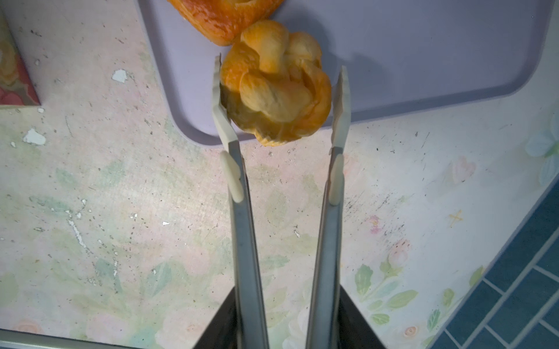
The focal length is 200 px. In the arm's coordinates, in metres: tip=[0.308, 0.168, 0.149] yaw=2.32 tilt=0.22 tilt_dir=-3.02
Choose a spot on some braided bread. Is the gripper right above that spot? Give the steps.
Braided bread: at (276, 98)
Where the gripper would land: (266, 193)
Error right in the image ≈ 0.004 m
Error up in the image ≈ 0.088 m
Image right, in the arm's axes = (cos(yaw), sin(yaw)) = (cos(2.32), sin(2.32)) = (-0.681, 0.732)
Image up, in the arm's axes = (-sin(yaw), cos(yaw)) = (-0.732, -0.681)
Move = error right · image right + error up · image up = 0.004 · (-0.681, 0.732) + 0.088 · (-0.732, -0.681) = (-0.067, -0.057) m
New position = tip + move = (0.308, 0.168) + (-0.067, -0.057) = (0.241, 0.111) m
Length of the move = √((-0.067)² + (-0.057)²) = 0.088 m
Lined up (within 0.02 m)? 0.088 ≥ 0.02, so no
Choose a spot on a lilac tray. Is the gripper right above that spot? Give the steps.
Lilac tray: at (426, 53)
Where the gripper would land: (266, 193)
Error right in the image ≈ 0.164 m
Error up in the image ≈ 0.137 m
Image right, in the arm's axes = (cos(yaw), sin(yaw)) = (cos(2.32), sin(2.32)) = (-0.681, 0.732)
Image up, in the arm's axes = (-sin(yaw), cos(yaw)) = (-0.732, -0.681)
Move = error right · image right + error up · image up = 0.164 · (-0.681, 0.732) + 0.137 · (-0.732, -0.681) = (-0.212, 0.027) m
New position = tip + move = (0.308, 0.168) + (-0.212, 0.027) = (0.096, 0.195) m
Length of the move = √((-0.212)² + 0.027²) = 0.214 m
Lined up (within 0.02 m)? 0.214 ≥ 0.02, so no
